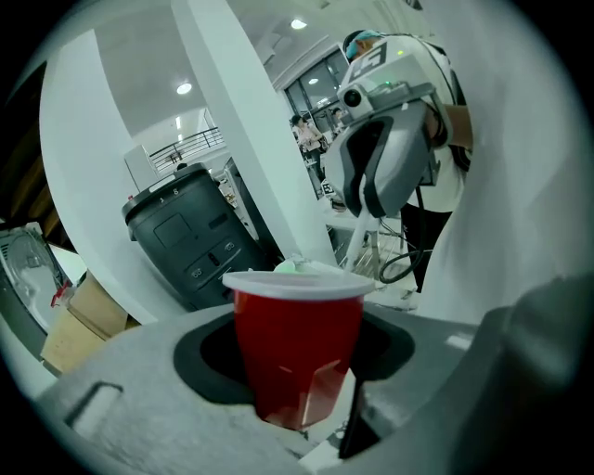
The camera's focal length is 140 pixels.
Question: Farther one, point column 319, row 250 or the cup at column 297, row 348? Use a full sentence. Don't guess: give "can't see it" if it isn't shown.
Answer: Of point column 319, row 250 and the cup at column 297, row 348, the more remote from the camera is point column 319, row 250.

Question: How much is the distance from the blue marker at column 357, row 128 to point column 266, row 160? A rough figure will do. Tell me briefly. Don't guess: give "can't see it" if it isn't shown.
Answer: can't see it

